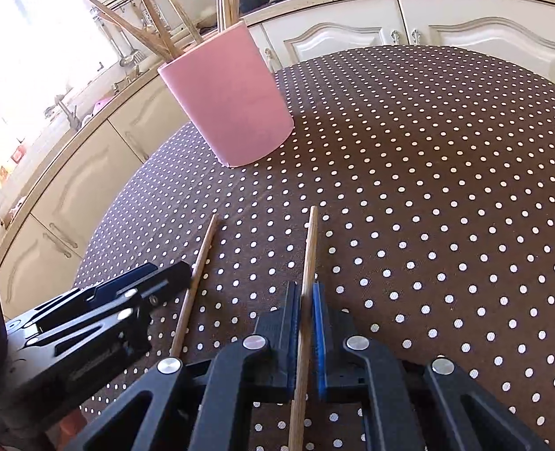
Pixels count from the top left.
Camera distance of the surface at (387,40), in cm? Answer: That's 46.5 cm.
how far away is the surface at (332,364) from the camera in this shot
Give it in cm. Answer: Approximately 7.2 cm.
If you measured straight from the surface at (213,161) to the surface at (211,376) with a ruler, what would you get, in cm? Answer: Estimated: 23.7 cm.
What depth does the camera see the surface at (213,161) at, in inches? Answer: Looks like 10.7 in.
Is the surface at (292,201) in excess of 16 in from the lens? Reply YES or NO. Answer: NO
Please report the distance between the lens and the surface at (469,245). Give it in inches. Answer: I'd estimate 4.3 in.
